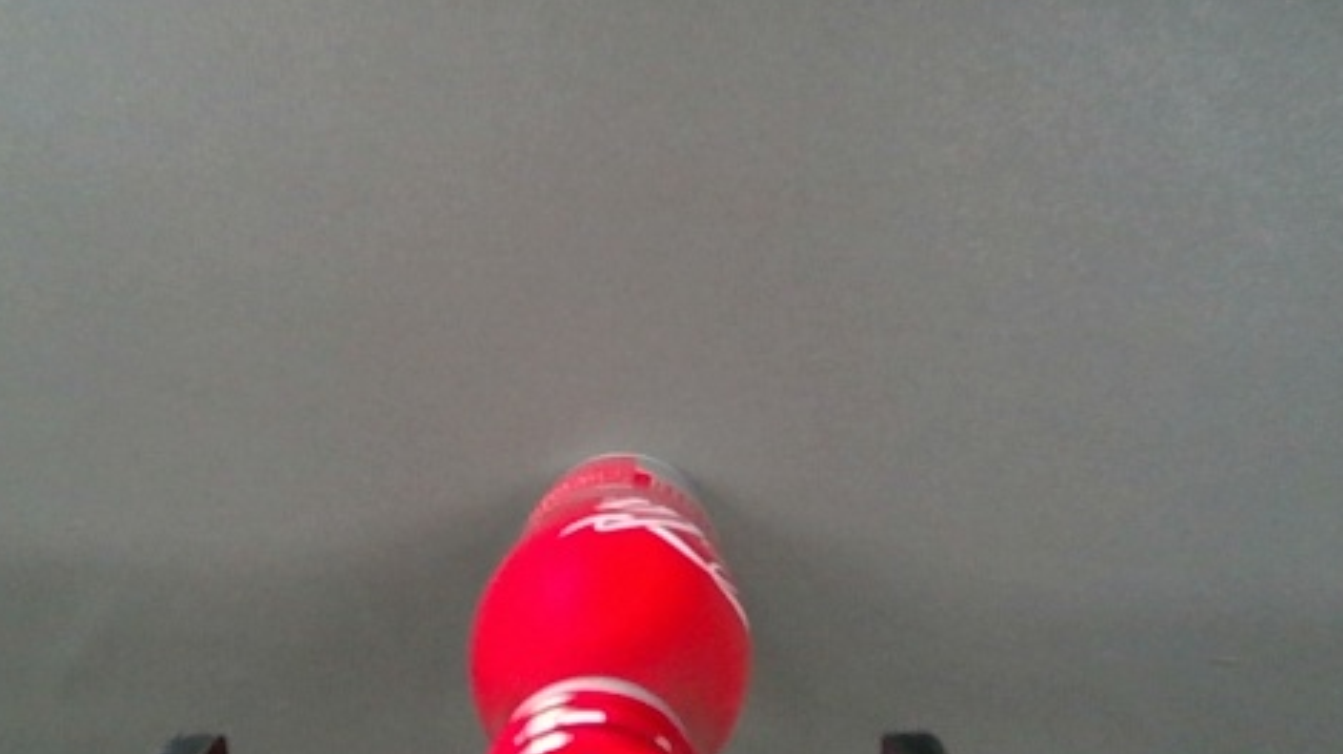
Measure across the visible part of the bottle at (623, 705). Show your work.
Real size ≈ 4.3 cm
Endpoints: (472, 692), (734, 716)
Size in the image = sqrt((734 - 472)^2 + (716 - 692)^2) = 263 px
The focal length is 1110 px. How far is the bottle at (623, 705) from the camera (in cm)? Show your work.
Distance from the camera = focal length * real size / size in the image = 1110 * 4.3 / 263 = 18.1 cm
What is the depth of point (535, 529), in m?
0.229
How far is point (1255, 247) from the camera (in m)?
0.311
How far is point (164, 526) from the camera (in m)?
0.314
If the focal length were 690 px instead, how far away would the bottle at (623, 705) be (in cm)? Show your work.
Distance from the camera = focal length * real size / size in the image = 690 * 4.3 / 263 = 11.3 cm
